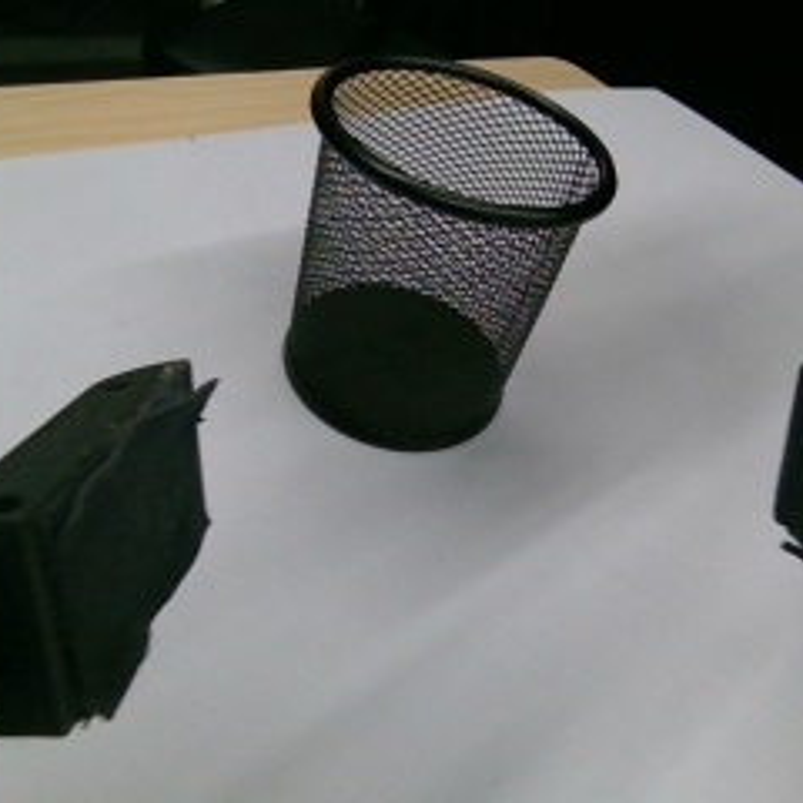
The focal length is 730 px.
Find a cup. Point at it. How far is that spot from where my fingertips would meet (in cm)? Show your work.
Where the fingertips would meet: at (509, 415), depth ≈ 11.2 cm
Cup: at (413, 108), depth ≈ 24.0 cm
Forward = object depth − fingertip depth = 24.0 − 11.2 = 12.8 cm
Right of the fingertips ≈ -2.0 cm
Down from the fingertips ≈ -9.9 cm
Straight-line distance = √(forward² + right² + down²) = √(12.8² + (-2.0)² + (-9.9)²) = 16.3 cm
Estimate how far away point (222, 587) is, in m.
0.198
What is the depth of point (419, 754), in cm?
18.2
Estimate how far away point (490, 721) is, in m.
0.192
